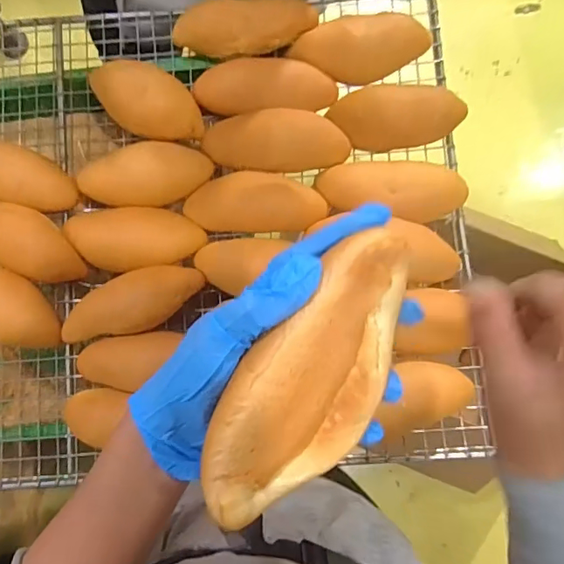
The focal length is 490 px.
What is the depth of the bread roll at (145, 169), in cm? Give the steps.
Edge pixels: (78, 174), (214, 174)
True size: about 14.7 cm
Apparent size = 214 - 78 = 136 px
Distance = focal length * true size / apparent size = 490 * 14.7 / 136 = 53.0 cm
